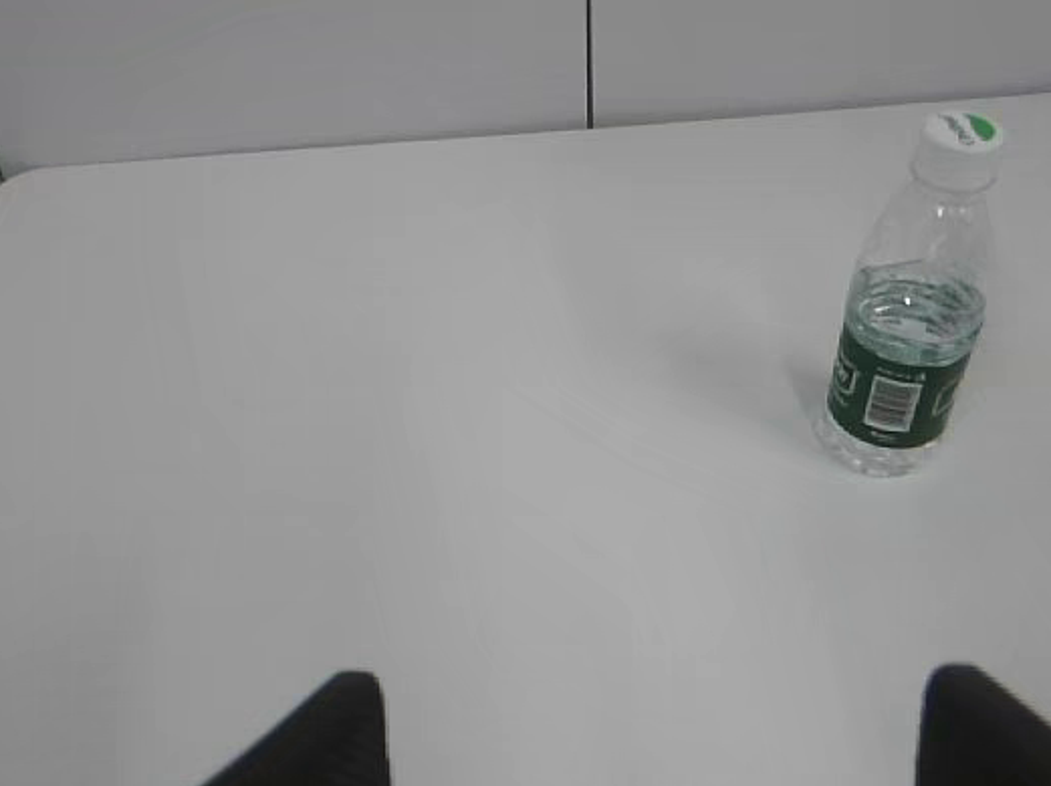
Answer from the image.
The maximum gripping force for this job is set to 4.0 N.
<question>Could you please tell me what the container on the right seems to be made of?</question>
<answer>It seems to be made of clear plastic.</answer>
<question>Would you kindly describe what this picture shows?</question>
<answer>A partly filled clear bottle with a green label and a white cap stands on the right side of a pale surface, with two dark gripper tips at the bottom edge.</answer>
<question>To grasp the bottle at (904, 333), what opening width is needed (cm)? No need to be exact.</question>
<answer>6</answer>
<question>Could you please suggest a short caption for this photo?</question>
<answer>Water bottle on a white table</answer>
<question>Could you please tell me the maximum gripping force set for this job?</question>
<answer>The maximum gripping force is set to 4.0 N.</answer>
